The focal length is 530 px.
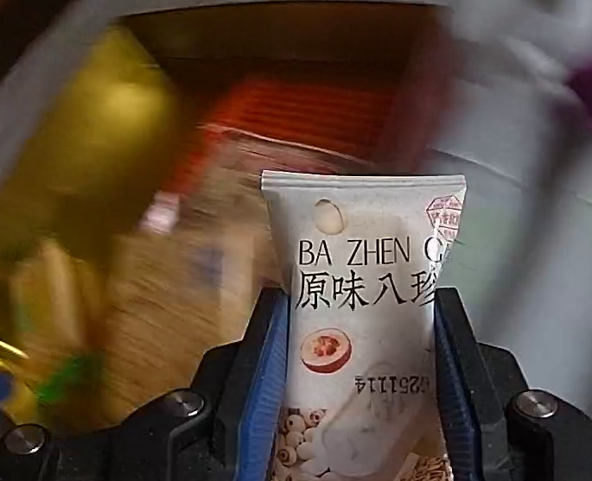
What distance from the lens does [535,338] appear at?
0.619 ft

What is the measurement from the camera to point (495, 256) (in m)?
0.21

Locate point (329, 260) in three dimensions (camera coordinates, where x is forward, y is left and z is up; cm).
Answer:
(12.3, -0.8, -0.5)

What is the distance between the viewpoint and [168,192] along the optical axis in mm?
292

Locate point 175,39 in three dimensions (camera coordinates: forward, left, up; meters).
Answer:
(0.347, 0.088, 0.138)

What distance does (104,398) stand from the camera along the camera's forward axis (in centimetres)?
22.1

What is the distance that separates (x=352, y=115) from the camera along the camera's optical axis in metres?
0.27

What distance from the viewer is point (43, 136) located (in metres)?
0.36

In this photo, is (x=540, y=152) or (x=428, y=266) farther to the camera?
(x=540, y=152)

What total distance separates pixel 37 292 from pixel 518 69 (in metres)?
0.32

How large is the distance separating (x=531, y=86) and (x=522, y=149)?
3.6cm

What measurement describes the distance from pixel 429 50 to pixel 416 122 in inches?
1.35

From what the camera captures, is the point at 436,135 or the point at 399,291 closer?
the point at 399,291

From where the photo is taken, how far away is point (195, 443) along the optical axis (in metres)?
0.08

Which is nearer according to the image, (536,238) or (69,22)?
(536,238)

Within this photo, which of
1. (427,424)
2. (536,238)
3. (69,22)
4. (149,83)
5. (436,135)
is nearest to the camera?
(427,424)

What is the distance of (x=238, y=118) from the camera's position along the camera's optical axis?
0.994 feet

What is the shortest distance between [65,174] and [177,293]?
211 mm

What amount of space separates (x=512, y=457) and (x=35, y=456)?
2.85 inches

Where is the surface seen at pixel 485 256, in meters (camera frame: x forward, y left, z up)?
(0.217, -0.080, -0.008)

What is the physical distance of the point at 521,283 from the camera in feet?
0.66

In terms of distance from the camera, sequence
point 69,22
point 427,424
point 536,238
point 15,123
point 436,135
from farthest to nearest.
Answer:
point 69,22 → point 15,123 → point 436,135 → point 536,238 → point 427,424

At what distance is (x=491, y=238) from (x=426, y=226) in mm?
108
